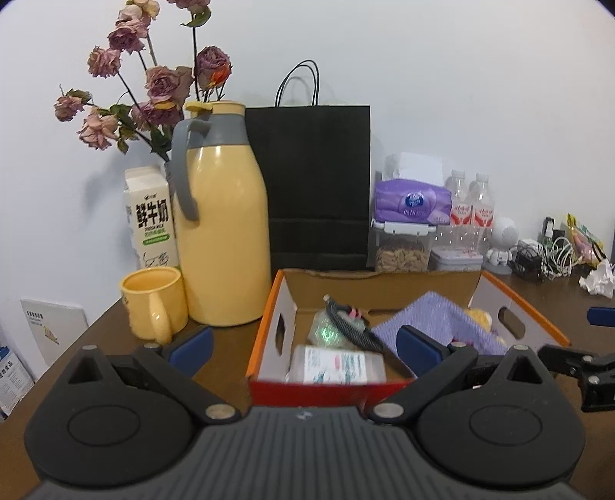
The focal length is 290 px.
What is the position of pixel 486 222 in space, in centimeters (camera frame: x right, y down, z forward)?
(40.0, -7.7, 54.5)

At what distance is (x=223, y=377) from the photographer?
295mm

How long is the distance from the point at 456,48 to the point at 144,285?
0.802 meters

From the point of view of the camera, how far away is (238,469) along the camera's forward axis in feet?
0.134

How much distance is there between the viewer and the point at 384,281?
1.346 feet

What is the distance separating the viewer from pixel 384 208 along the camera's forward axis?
1.545 feet

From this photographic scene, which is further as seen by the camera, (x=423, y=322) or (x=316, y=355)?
(x=423, y=322)

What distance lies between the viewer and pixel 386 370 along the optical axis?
0.294 m

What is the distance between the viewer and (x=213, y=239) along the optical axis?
1.162ft

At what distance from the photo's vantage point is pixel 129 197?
405 millimetres

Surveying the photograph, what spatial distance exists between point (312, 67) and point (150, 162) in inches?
16.37

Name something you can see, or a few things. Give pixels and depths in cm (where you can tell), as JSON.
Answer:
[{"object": "black braided cable", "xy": [350, 329]}, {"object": "lilac knitted cloth", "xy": [442, 326], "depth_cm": 29.0}, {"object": "printed label", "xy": [336, 364], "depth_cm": 23.7}, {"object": "brown table", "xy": [231, 345], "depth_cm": 35.0}]

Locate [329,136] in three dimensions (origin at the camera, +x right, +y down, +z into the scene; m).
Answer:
(0.041, -0.201, 0.450)

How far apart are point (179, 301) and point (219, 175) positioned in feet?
0.595

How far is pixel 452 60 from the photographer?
479mm

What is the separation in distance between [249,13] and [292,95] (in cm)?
23.7

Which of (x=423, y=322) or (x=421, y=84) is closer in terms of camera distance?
(x=423, y=322)
